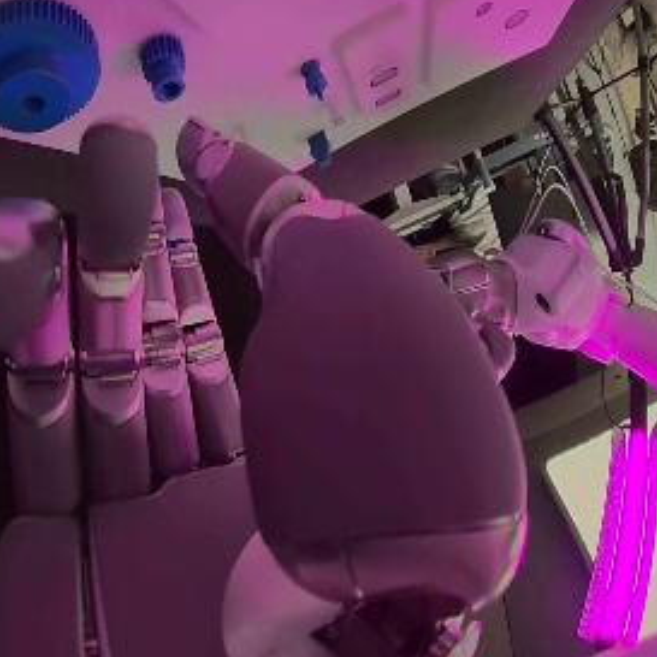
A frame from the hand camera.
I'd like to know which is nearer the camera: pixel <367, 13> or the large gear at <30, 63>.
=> The large gear at <30, 63>.
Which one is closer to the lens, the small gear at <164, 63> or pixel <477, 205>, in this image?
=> The small gear at <164, 63>.
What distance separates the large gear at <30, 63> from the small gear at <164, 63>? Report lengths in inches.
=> Roughly 2.3 in.
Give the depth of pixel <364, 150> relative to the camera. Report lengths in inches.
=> Roughly 15.4 in.
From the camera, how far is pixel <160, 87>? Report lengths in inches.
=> Roughly 4.4 in.
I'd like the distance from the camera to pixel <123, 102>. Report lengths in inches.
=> Roughly 5.2 in.
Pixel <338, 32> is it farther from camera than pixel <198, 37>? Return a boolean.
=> True
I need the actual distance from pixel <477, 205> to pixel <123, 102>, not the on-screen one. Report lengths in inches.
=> Roughly 65.6 in.
